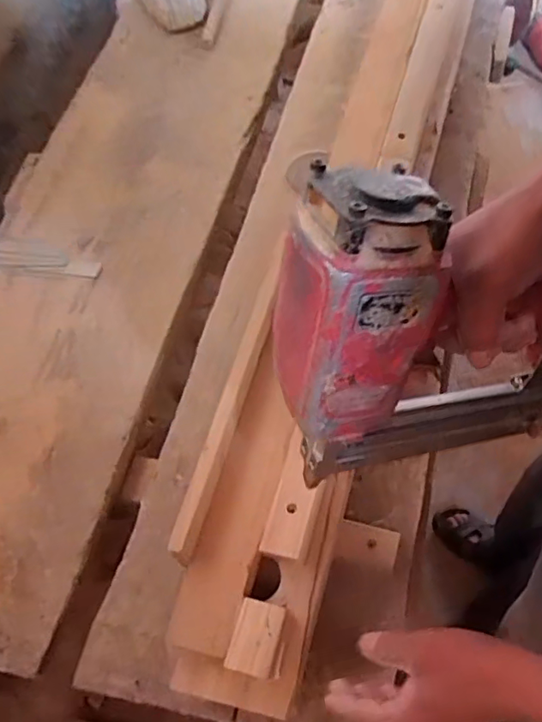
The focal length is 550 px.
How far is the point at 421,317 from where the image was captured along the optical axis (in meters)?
0.30

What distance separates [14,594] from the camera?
59.8 centimetres

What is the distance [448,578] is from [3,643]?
34.73 inches

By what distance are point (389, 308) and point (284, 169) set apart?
2.164 ft

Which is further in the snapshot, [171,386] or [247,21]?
[247,21]

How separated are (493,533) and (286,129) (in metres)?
0.90

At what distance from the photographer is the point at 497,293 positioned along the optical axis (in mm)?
317

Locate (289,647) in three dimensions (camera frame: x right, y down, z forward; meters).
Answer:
(0.016, 0.257, 0.456)

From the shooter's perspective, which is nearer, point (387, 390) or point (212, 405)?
point (387, 390)

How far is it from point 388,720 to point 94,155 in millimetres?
861

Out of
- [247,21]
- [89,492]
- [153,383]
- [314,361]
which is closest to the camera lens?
[314,361]

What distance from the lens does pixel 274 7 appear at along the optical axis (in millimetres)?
1099

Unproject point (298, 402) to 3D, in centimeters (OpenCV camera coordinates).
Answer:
(1.8, 2.7, 33.0)

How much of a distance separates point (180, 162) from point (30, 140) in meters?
0.34

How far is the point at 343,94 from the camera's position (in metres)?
0.97

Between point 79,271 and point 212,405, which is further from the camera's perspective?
point 79,271

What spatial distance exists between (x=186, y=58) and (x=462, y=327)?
85.9 centimetres

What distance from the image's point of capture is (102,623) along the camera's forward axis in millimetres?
574

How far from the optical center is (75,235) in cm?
85.4

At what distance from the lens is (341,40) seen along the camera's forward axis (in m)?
1.02

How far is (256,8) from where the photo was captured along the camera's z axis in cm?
109.0

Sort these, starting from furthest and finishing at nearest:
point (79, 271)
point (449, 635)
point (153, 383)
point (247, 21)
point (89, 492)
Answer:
point (247, 21), point (79, 271), point (153, 383), point (89, 492), point (449, 635)

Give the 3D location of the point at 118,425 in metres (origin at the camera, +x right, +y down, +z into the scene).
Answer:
(-0.183, 0.085, 0.698)
